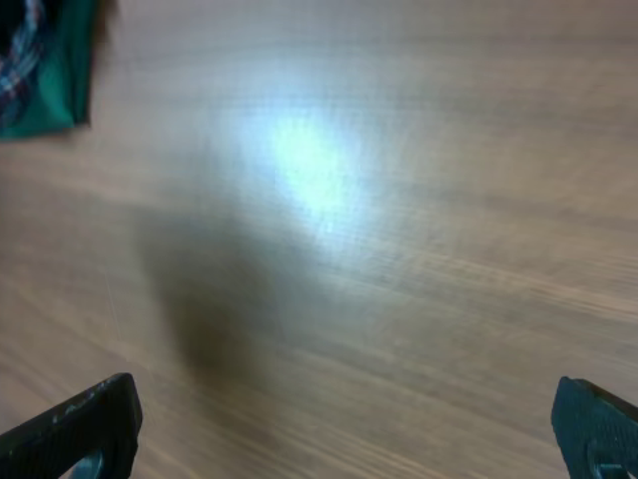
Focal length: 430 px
far object the spot at (411,27) vs the spot at (92,236): the spot at (92,236)
the spot at (59,139) to the spot at (461,31) dist: 0.450 meters
depth diff the spot at (138,365) - the spot at (461,31): 0.146 meters
depth of the spot at (112,51): 0.468 meters
the spot at (59,139) distance to camera: 0.509 meters
the spot at (92,236) to the spot at (112,51) dist: 0.195 meters
camera-to-spot at (100,325) distance: 0.458 meters
